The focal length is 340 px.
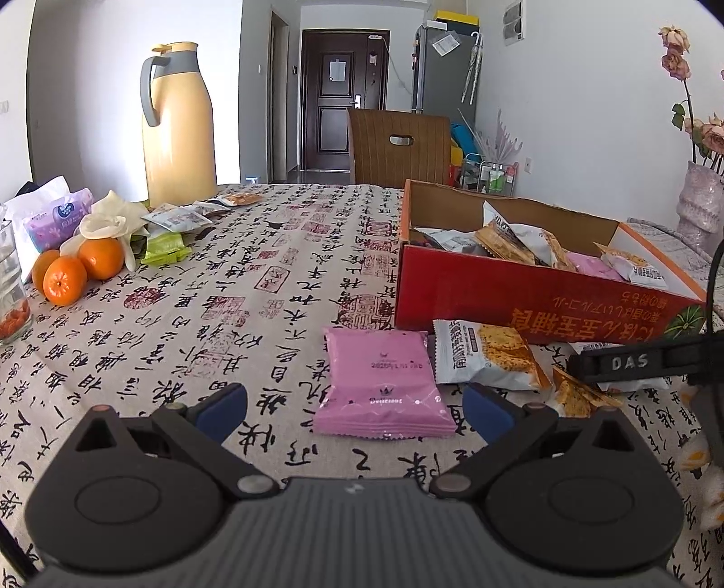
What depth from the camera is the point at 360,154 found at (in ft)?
3.477

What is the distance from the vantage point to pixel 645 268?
0.767 feet

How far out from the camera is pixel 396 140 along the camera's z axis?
1.076 metres

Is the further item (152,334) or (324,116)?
(324,116)

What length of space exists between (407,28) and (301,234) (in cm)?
458.1

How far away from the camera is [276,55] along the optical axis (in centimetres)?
301.4

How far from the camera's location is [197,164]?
1.660 feet

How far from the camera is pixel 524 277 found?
209 mm

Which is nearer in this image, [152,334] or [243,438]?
[243,438]

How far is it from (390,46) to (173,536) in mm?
4828

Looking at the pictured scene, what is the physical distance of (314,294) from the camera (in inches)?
11.54

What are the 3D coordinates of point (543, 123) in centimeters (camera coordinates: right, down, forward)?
(100.9, -96.7, 143.0)

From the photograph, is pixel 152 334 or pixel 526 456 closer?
pixel 526 456

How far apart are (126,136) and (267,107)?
1413 mm

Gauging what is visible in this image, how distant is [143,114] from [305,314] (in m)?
0.469

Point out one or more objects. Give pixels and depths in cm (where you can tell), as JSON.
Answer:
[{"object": "green sachet", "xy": [165, 248], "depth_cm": 32.7}, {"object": "pink packet", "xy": [383, 384], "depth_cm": 18.0}, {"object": "cracker packet", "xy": [489, 357], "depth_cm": 19.4}, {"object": "desk", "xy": [226, 289], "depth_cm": 29.2}, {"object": "purple tissue pack", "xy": [54, 221]}, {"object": "yellow thermos jug", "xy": [179, 126], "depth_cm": 45.2}]

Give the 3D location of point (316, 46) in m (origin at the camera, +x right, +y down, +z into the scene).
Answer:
(-0.525, -3.382, 3.511)

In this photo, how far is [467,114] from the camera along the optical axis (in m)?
2.534
